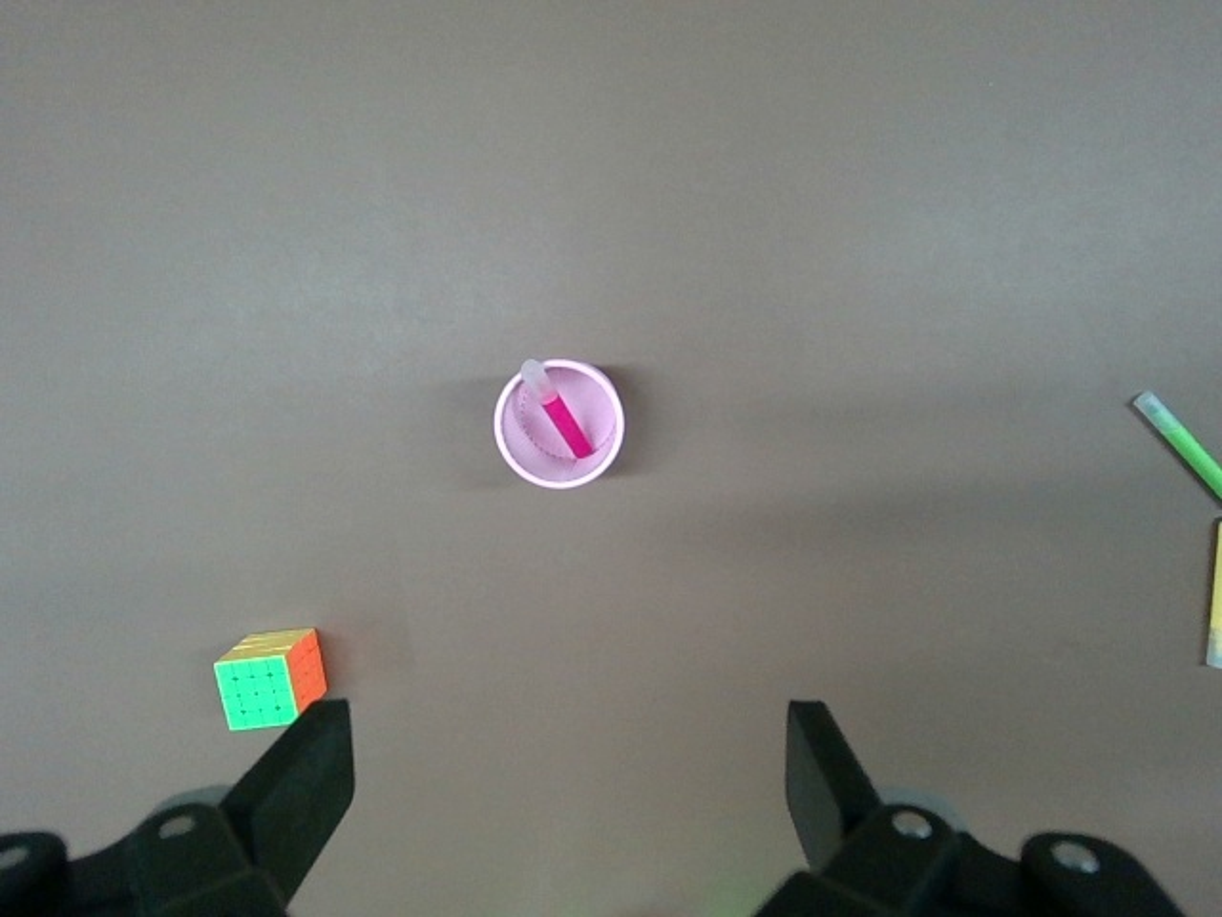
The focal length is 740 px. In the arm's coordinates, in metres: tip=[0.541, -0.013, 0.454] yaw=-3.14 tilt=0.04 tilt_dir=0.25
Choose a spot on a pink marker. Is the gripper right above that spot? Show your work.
Pink marker: pixel (537, 381)
Spot straight below the gripper: (624, 488)
Error right in the image ≈ -0.055 m
Error up in the image ≈ 0.088 m
Image right, in the arm's axes = (cos(yaw), sin(yaw)) = (cos(-3.14), sin(-3.14)) = (-1.000, -0.002)
Image up, in the arm's axes = (-sin(yaw), cos(yaw)) = (0.002, -1.000)
Move = error right · image right + error up · image up = -0.055 · (-1.000, -0.002) + 0.088 · (0.002, -1.000) = (0.055, -0.088) m
New position = tip + move = (0.541, -0.013) + (0.055, -0.088) = (0.596, -0.101) m
Length of the move = √(0.055² + (-0.088)²) = 0.104 m
Lined up (within 0.02 m)? 0.104 ≥ 0.02, so no
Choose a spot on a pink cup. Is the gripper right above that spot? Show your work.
Pink cup: pixel (531, 444)
Spot straight below the gripper: (624, 488)
Error right in the image ≈ -0.073 m
Error up in the image ≈ 0.039 m
Image right, in the arm's axes = (cos(yaw), sin(yaw)) = (cos(-3.14), sin(-3.14)) = (-1.000, -0.002)
Image up, in the arm's axes = (-sin(yaw), cos(yaw)) = (0.002, -1.000)
Move = error right · image right + error up · image up = -0.073 · (-1.000, -0.002) + 0.039 · (0.002, -1.000) = (0.073, -0.039) m
New position = tip + move = (0.541, -0.013) + (0.073, -0.039) = (0.614, -0.052) m
Length of the move = √(0.073² + (-0.039)²) = 0.083 m
Lined up (within 0.02 m)? 0.083 ≥ 0.02, so no
